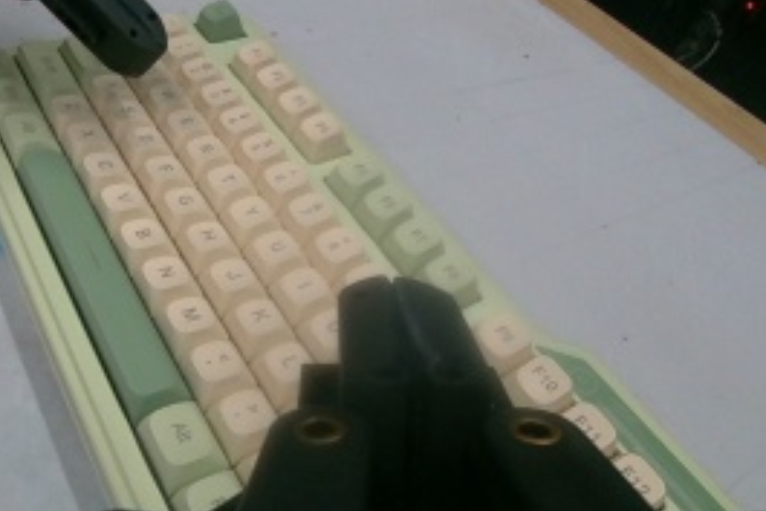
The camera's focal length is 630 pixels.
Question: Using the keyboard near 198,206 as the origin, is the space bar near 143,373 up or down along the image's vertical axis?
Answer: down

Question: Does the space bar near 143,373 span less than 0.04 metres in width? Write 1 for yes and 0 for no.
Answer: 1

